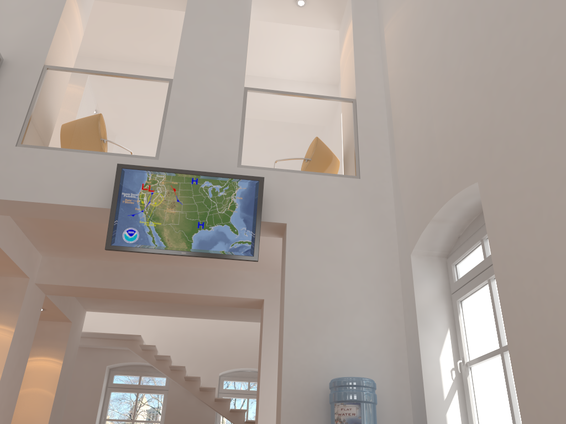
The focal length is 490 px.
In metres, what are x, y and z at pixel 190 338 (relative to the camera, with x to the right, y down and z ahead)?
(-1.97, 2.71, 10.48)

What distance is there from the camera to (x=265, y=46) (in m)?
8.06

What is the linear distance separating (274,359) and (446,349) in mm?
3018

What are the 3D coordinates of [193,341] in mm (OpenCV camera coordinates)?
(-1905, 2765, 10458)

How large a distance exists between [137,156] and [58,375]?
4986mm

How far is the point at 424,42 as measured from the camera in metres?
4.63

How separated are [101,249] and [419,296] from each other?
431cm

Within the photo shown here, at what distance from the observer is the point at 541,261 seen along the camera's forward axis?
2.60 meters

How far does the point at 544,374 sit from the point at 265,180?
3.18 metres

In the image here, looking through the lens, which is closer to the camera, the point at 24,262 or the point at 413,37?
the point at 413,37

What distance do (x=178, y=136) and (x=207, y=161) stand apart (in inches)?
17.1

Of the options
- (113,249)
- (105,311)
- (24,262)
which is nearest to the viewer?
(113,249)

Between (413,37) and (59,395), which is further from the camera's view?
(59,395)

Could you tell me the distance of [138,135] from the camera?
513 cm

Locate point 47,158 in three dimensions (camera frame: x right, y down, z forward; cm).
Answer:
(-233, -53, 485)

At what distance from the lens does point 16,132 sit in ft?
16.2

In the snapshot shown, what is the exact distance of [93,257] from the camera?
6861 millimetres

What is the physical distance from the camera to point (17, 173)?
4.73 meters

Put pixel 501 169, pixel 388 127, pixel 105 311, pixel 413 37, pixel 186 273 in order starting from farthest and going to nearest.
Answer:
pixel 105 311 → pixel 186 273 → pixel 388 127 → pixel 413 37 → pixel 501 169

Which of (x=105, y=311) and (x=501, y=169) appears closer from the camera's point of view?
(x=501, y=169)

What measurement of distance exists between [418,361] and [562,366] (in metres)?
1.83

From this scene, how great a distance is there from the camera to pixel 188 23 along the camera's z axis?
5942mm

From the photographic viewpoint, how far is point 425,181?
4.31 meters
